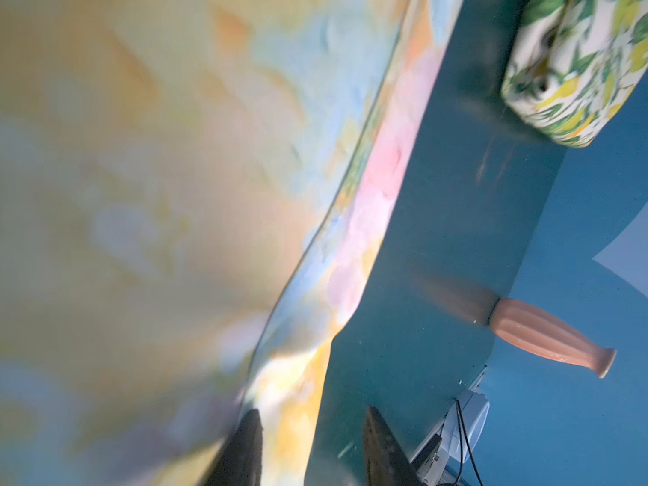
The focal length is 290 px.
**Question:** What left-right shift would put the TCP in line with the terracotta vase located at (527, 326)?
1: right by 11.5 inches
2: left by 11.5 inches
**Answer:** 1

**Question:** What left-right shift would put the TCP in line with the cloth located at (596, 19)?
1: left by 5.7 inches
2: right by 5.7 inches
**Answer:** 2

**Question:** tell me up or down in the wrist image to point at the cloth located at (596, 19)
1: up
2: down
**Answer:** 1

**Question:** What's the approach-axis offset to the terracotta vase from the fingertips?
1: 9.3 inches
2: 30.2 inches
3: 16.8 inches
**Answer:** 1

**Question:** Along the approach axis only, how far from the fingertips to the cloth located at (596, 19)?
1: 2.5 inches
2: 4.5 inches
**Answer:** 2

